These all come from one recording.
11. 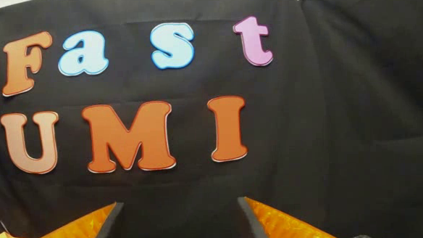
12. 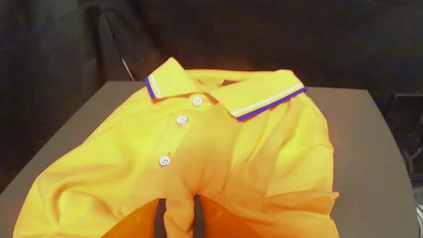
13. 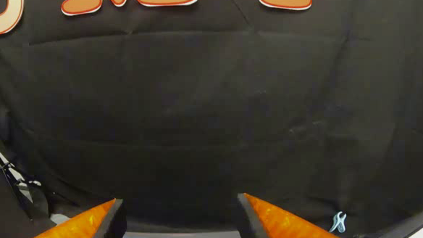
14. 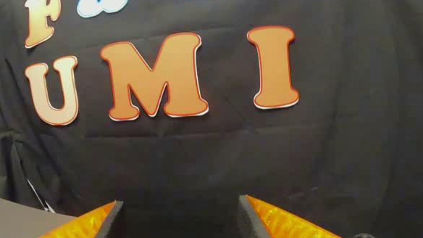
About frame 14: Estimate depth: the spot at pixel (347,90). 0.764 meters
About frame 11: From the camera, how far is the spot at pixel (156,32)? 1.004 meters
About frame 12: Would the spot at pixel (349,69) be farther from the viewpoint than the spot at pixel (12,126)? yep
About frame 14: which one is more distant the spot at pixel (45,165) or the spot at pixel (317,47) the spot at pixel (45,165)
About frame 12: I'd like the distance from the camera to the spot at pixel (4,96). 0.475 meters
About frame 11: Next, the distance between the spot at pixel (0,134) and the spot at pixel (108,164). 0.603 meters
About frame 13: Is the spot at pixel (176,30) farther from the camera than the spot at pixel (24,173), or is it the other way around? the spot at pixel (24,173)
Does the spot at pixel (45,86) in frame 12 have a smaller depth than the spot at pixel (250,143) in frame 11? yep
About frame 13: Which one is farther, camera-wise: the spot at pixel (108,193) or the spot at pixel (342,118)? the spot at pixel (108,193)
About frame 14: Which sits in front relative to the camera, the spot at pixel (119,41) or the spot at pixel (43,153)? the spot at pixel (119,41)
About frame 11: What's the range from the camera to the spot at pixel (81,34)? 0.919 meters
